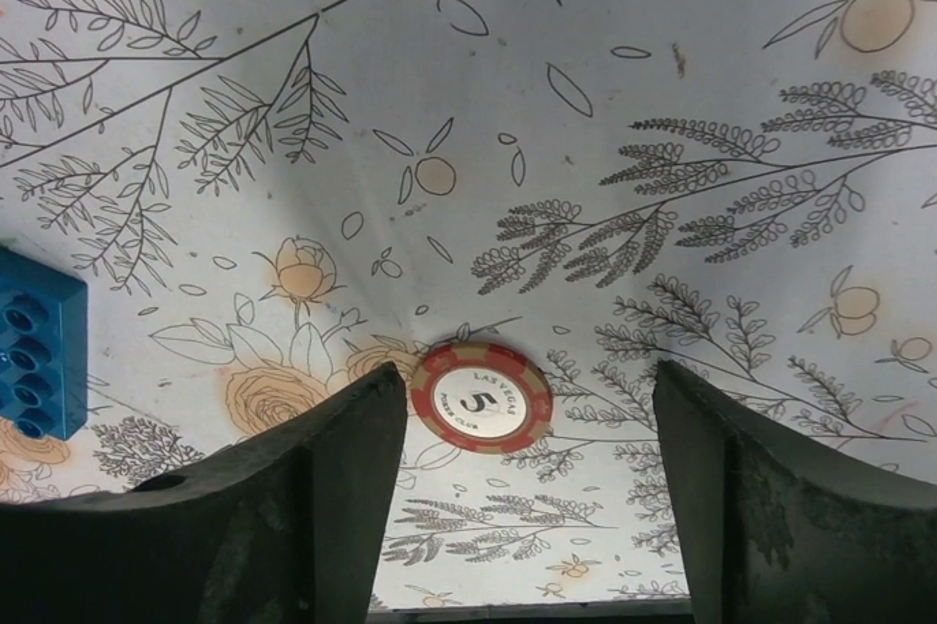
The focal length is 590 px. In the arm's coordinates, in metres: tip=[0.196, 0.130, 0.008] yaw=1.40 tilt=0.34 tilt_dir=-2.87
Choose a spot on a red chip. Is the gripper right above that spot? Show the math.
Red chip: pixel (481, 392)
Where the gripper would land: (533, 361)
Error right in the image ≈ -0.014 m
Error up in the image ≈ -0.011 m
Image right, in the arm's axes = (cos(yaw), sin(yaw)) = (cos(1.40), sin(1.40)) = (0.170, 0.985)
Image up, in the arm's axes = (-sin(yaw), cos(yaw)) = (-0.985, 0.170)
Move = error right × image right + error up × image up = -0.014 × (0.170, 0.985) + (-0.011) × (-0.985, 0.170) = (0.008, -0.016) m
New position = tip + move = (0.196, 0.130) + (0.008, -0.016) = (0.204, 0.114) m
Distance to move = √(0.008² + (-0.016)²) = 0.018 m
Lined up (within 0.02 m)? 0.018 < 0.02, so yes
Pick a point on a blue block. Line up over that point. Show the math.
Blue block: pixel (18, 303)
Where the gripper would land: (533, 361)
Error right in the image ≈ -0.136 m
Error up in the image ≈ 0.014 m
Image right, in the arm's axes = (cos(yaw), sin(yaw)) = (cos(1.40), sin(1.40)) = (0.170, 0.985)
Image up, in the arm's axes = (-sin(yaw), cos(yaw)) = (-0.985, 0.170)
Move = error right × image right + error up × image up = -0.136 × (0.170, 0.985) + 0.014 × (-0.985, 0.170) = (-0.037, -0.132) m
New position = tip + move = (0.196, 0.130) + (-0.037, -0.132) = (0.159, -0.002) m
Distance to move = √((-0.037)² + (-0.132)²) = 0.137 m
Already lined up (within 0.02 m)? 0.137 ≥ 0.02, so no
